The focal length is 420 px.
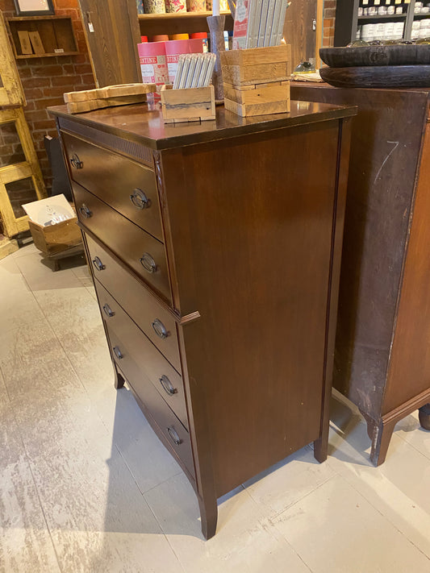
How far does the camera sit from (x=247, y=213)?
0.89 meters

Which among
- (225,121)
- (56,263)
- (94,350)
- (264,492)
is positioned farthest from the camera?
(56,263)

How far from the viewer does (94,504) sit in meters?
1.35

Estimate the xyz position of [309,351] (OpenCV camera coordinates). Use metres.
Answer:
(0.27, 0.19, 1.20)

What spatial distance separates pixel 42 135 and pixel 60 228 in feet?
4.15

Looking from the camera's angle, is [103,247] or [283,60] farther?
[103,247]

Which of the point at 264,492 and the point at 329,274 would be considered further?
the point at 264,492

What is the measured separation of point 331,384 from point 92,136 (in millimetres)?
1041

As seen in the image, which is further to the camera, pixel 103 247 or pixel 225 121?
pixel 103 247

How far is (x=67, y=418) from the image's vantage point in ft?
5.57

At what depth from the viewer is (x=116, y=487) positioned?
1.40 m

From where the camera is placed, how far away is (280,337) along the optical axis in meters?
1.11

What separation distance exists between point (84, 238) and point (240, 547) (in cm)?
113

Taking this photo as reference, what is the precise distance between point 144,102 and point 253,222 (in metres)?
0.66

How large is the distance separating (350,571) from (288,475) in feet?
1.09

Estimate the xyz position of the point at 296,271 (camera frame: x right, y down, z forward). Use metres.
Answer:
(0.20, -0.04, 1.04)

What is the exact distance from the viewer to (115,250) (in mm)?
1205

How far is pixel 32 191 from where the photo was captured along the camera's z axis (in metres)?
3.60

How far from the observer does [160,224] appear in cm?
83

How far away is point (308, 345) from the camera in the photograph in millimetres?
1185

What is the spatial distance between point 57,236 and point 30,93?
1464 mm

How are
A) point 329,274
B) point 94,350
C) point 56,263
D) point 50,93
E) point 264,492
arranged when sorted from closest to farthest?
point 329,274, point 264,492, point 94,350, point 56,263, point 50,93

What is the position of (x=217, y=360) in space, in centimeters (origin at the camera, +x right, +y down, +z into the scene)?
(1, 18, 102)
